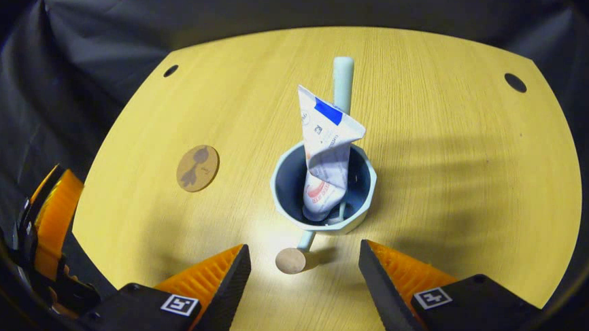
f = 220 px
As far as I can tell, the wooden-knobbed handle located at 292,259 is 139 millimeters from the camera.
As far as I can tell, the round brown coaster located at 198,168 is 318 millimeters from the camera.
As far as I can tell, the crumpled toothpaste tube located at 325,156 is 139 millimeters from the camera.
As far as I can tell, the surface at 222,268 is 111 millimeters from the camera.
